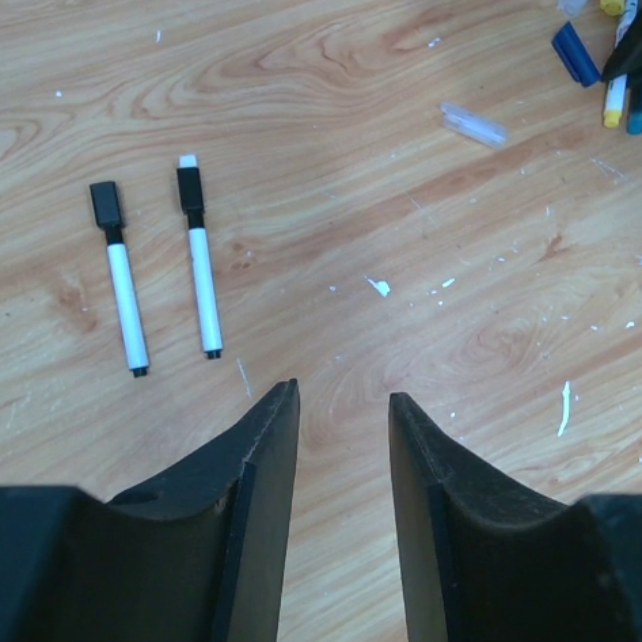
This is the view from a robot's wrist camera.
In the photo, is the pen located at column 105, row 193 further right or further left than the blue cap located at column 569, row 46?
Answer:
Left
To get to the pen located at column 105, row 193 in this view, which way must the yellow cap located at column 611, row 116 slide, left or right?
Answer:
Left
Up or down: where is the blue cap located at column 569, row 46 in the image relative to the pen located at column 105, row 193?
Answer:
Up
